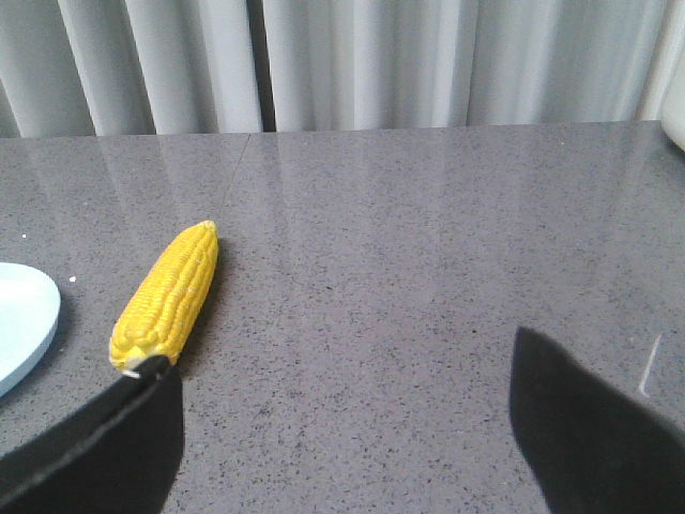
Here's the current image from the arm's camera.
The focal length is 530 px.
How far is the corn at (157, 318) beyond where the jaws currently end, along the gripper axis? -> 0.221 meters in the pointing direction.
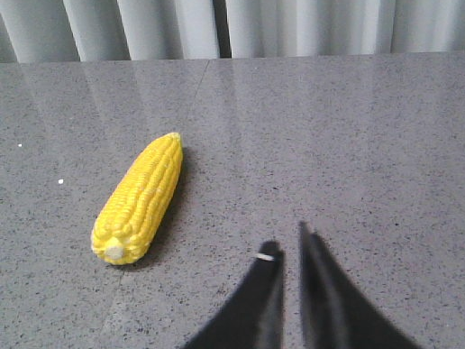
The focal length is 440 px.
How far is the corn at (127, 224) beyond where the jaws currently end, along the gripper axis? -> 0.213 meters in the pointing direction.
